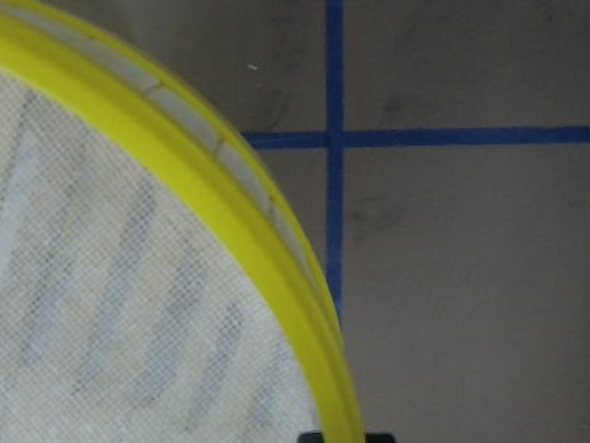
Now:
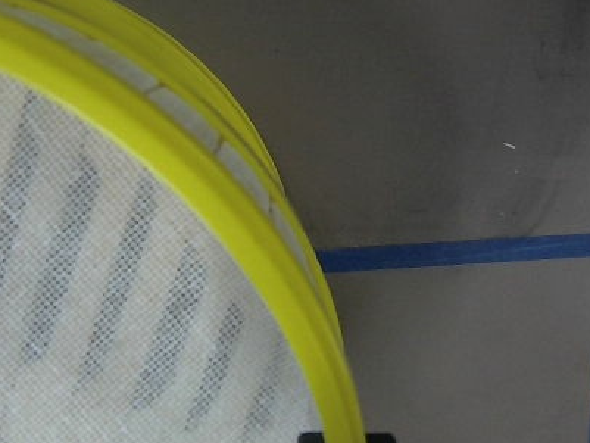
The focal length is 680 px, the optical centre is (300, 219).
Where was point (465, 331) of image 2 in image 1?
hidden
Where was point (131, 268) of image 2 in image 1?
moved
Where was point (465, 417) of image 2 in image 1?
hidden
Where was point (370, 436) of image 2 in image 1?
on the gripper
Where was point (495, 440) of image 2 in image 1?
hidden
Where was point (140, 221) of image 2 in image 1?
moved
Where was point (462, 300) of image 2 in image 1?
hidden
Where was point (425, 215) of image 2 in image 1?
hidden
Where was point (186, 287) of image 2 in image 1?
moved
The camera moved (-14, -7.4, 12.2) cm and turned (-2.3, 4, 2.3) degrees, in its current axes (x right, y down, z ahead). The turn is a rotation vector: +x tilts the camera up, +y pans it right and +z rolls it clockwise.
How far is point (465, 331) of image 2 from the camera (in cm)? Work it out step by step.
In image 1: hidden, so can't triangulate
Estimated depth ≈ 28.2 cm
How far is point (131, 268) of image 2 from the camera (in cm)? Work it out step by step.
In image 1: it moved, so can't triangulate
Estimated depth ≈ 18.1 cm
